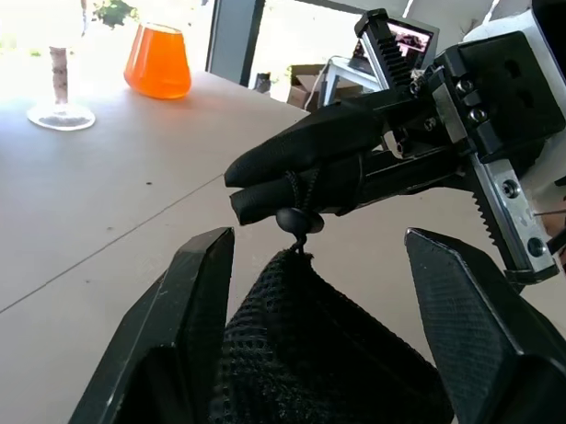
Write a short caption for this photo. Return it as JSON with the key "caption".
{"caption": "A robot gripper holds the cord of a black bag above a pale tabletop"}

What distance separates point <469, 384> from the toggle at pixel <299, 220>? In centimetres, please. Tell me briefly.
approx 5.8 centimeters

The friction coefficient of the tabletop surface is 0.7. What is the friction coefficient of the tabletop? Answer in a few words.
It is 0.7

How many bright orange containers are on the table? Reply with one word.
One

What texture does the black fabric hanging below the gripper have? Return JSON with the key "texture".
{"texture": "mesh"}

